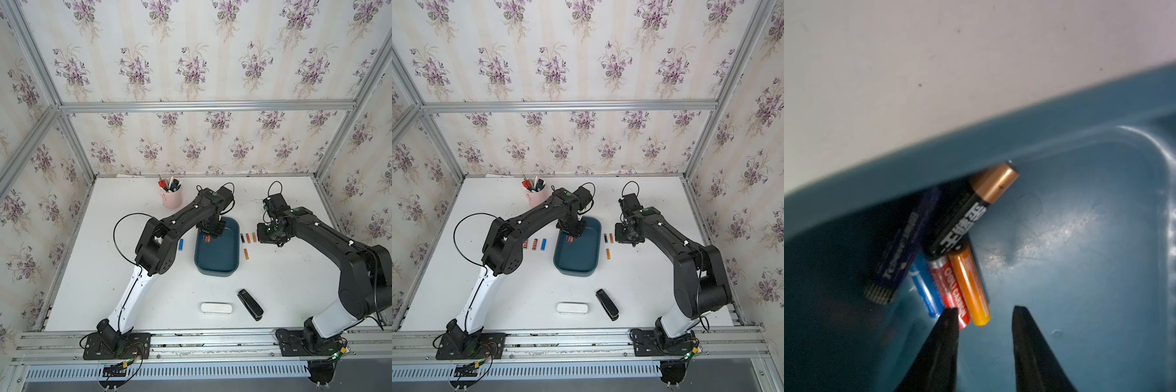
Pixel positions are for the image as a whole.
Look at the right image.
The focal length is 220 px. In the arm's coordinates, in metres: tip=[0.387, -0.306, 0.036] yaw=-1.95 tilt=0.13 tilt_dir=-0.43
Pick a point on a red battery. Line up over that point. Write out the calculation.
Red battery: at (949, 288)
Where the gripper would land: (987, 279)
Offset right in the image ~ -0.020 m
Offset up in the image ~ -0.002 m
Image right, in the arm's axes = (cos(yaw), sin(yaw)) = (cos(-1.95), sin(-1.95)) = (-0.370, -0.929)
Image up, in the arm's axes = (-sin(yaw), cos(yaw)) = (0.929, -0.370)
Move = offset right * image right + offset up * image up = -0.020 * (-0.370, -0.929) + (-0.002) * (0.929, -0.370) = (0.006, 0.019) m
Target = tip + move = (0.387, -0.306) + (0.006, 0.019) = (0.393, -0.287) m
Length of the move = sqrt(0.006**2 + 0.019**2) = 0.01992 m
Already lined up (within 0.02 m)? 0.01992 < 0.02, so yes
